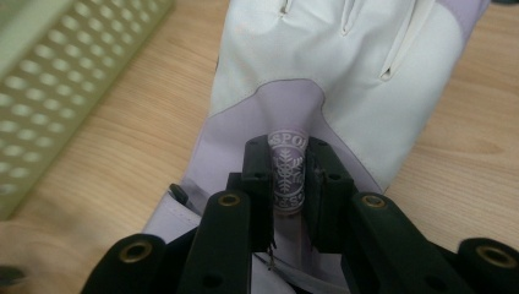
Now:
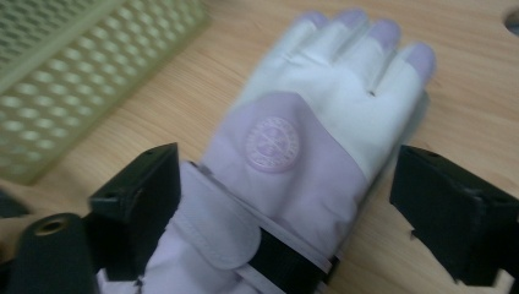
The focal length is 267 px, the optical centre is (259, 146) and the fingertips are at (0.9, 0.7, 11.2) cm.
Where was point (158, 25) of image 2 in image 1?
[131, 6]
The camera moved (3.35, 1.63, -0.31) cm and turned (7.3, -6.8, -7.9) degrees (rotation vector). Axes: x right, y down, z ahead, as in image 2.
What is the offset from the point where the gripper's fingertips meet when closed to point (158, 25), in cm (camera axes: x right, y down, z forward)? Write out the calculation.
Match in image 1: (131, 6)
Lens distortion: small
With the camera's turn undone = (131, 6) rotated by (-7.3, 6.8, 7.9) degrees = (190, 39)
Parallax in x = 190 - 158 = 32 px
Pixels from centre = 190 - 259 = -69 px
Depth = (focal length * move right - pixels from centre * move ahead) / parallax = (267 * 3.35 - (-69) * (-0.31)) / 32 = (894.45 - 21.39) / 32 = 873.06 / 32 = 27.3 cm
Right of the camera = (x - centre x) * depth / focal length = (158 - 259) * 27.3 / 267 = -10.3 cm
Down from the camera = (y - centre y) * depth / focal length = (25 - 146) * 27.3 / 267 = -12.4 cm
Offset = (right, down, depth) - fingertips = (-10.3, -12.4, 27.3) - (0.9, 0.7, 11.2) = (-11.2, -13.1, 16.1) cm
Between the fingers? no
